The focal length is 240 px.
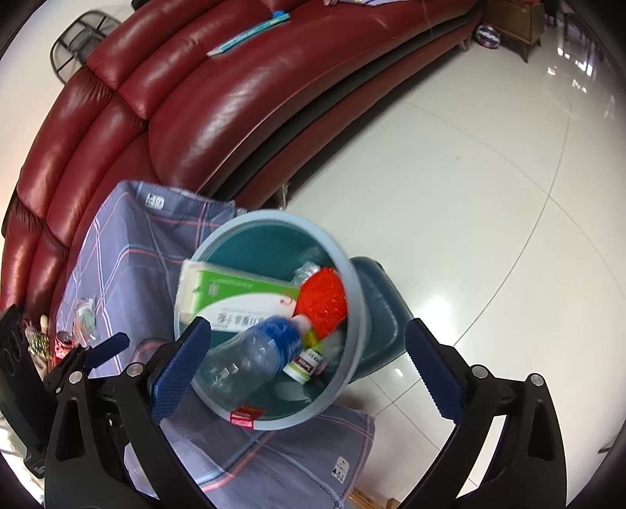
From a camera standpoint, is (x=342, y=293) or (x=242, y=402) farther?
(x=342, y=293)

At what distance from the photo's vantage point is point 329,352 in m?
0.317

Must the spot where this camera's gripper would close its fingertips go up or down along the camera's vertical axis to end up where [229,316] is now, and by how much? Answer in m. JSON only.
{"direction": "down", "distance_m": 0.037}

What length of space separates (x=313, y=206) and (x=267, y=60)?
0.469 m

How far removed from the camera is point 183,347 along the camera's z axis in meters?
0.081

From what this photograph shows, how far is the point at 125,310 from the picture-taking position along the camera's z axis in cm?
23.8

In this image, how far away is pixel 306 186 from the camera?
31.52 inches

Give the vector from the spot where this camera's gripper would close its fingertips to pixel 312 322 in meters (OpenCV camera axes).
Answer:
(0.008, 0.052, 0.183)

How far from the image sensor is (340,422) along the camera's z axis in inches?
13.77

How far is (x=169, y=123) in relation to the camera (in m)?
0.526

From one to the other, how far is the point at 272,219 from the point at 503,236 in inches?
25.14

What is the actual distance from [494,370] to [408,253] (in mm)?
408

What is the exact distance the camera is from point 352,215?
27.64 inches

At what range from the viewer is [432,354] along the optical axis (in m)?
0.080

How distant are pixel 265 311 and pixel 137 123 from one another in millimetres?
944

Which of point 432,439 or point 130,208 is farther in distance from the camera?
point 432,439

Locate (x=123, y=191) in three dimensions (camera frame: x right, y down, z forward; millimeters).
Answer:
(-356, -125, 359)

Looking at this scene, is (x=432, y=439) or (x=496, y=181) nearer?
(x=432, y=439)

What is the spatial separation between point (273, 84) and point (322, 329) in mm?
504

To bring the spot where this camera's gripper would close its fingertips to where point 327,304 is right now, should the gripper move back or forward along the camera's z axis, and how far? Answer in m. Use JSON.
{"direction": "forward", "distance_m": 0.177}

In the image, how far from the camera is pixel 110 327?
0.818 feet

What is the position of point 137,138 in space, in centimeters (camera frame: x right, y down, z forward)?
(-66.8, -46.7, 69.9)

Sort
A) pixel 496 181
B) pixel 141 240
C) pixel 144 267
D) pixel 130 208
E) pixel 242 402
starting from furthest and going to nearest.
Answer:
pixel 496 181
pixel 130 208
pixel 141 240
pixel 144 267
pixel 242 402

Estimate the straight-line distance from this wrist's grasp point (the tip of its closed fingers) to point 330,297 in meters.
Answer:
0.181

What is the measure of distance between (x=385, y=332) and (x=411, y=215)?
1.206 ft

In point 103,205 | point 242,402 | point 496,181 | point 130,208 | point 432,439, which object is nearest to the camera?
point 242,402

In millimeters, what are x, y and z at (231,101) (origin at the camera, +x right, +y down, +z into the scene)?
(-164, -342, 436)
